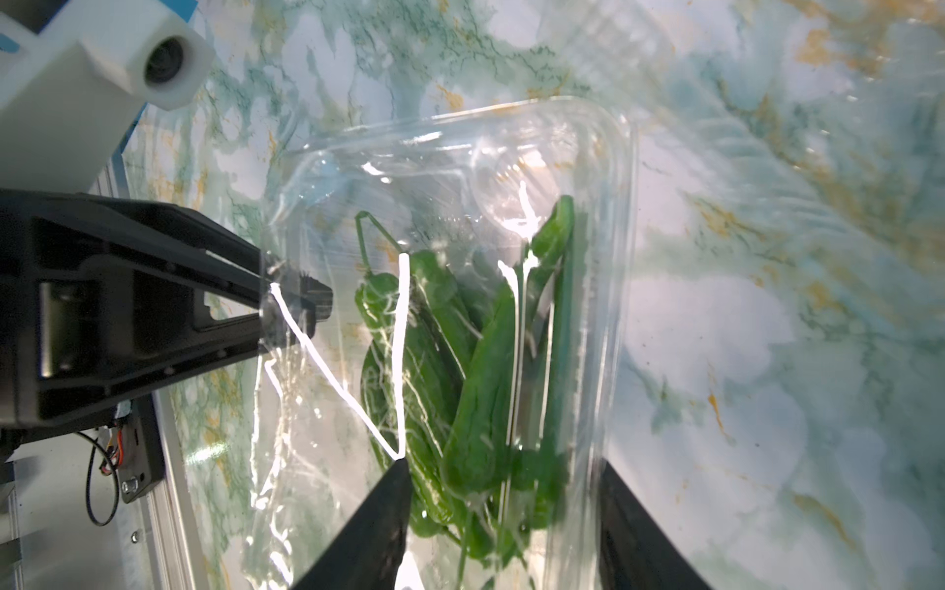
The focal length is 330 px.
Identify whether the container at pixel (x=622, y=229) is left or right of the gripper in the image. Right.
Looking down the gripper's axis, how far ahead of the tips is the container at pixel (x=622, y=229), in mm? Approximately 63 millimetres.
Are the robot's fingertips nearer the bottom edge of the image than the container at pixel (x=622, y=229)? Yes.
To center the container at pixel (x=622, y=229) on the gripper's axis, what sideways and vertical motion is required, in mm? 52 millimetres to the right; 50 millimetres up.
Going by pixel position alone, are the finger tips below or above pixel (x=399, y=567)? Above.
